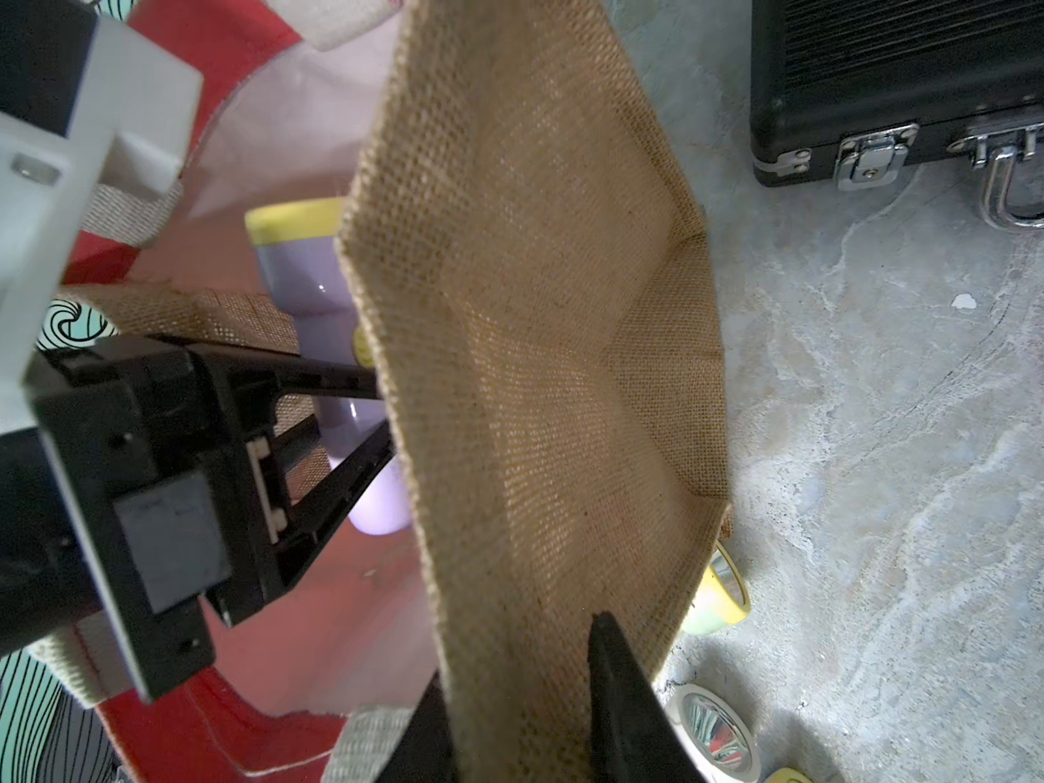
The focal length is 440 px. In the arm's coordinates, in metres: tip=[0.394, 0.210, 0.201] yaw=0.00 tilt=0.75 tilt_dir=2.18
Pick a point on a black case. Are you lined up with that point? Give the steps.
Black case: pixel (942, 81)
Spot straight below the gripper: (682, 519)
Error right in the picture: about 0.119 m
Error up in the picture: about 0.178 m
Picture right, in the arm's axes = (cos(yaw), sin(yaw)) = (cos(0.00), sin(0.00)) = (1.000, 0.000)
Picture up, in the arm's axes = (-sin(yaw), cos(yaw)) = (0.000, 1.000)
Move = error right * picture right + error up * picture up = 0.119 * (1.000, 0.000) + 0.178 * (0.000, 1.000) = (0.119, 0.178) m
Target = tip + move = (0.394, 0.210) + (0.119, 0.178) = (0.513, 0.388) m
Distance to move = sqrt(0.119^2 + 0.178^2) = 0.214 m
Lined up (within 0.02 m)? 0.214 >= 0.02, so no
